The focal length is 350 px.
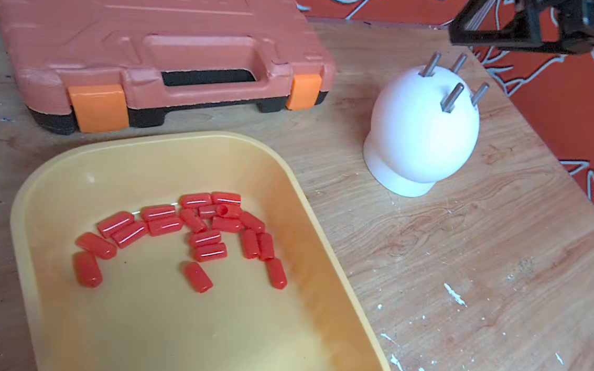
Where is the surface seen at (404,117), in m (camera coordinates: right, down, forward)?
(0.108, -0.063, 0.346)

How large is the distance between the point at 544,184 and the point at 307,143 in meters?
0.395

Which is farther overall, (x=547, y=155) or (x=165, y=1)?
(x=547, y=155)

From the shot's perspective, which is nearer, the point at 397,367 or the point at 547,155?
the point at 397,367

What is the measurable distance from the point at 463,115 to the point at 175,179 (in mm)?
268

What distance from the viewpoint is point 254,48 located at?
39.0 centimetres

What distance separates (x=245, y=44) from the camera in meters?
0.389

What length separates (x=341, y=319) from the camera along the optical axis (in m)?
0.252

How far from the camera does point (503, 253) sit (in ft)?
1.299

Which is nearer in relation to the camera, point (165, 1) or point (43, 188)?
point (43, 188)

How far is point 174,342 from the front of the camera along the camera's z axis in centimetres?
26.1

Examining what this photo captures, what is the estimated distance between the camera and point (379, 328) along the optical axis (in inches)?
11.88

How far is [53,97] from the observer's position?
30.8 cm

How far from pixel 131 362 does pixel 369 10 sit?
0.613 metres

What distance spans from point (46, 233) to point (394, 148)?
28.2cm

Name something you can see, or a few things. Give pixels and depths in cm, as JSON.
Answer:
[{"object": "shallow yellow plastic tray", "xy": [214, 346], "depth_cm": 26.4}]

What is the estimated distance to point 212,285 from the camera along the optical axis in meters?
0.289

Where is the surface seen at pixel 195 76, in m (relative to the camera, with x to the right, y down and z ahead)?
(-0.092, -0.096, 0.378)
